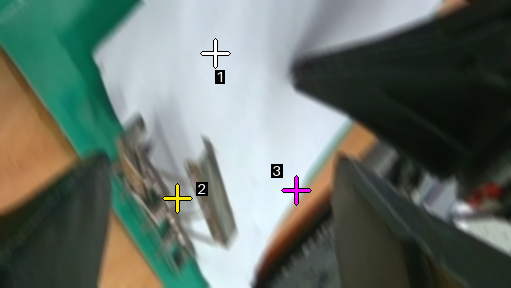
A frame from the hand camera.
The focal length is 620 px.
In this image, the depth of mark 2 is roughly 25.2 cm.
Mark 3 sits 35.6 cm from the camera.
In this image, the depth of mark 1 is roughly 23.0 cm.
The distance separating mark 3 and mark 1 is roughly 14.4 cm.
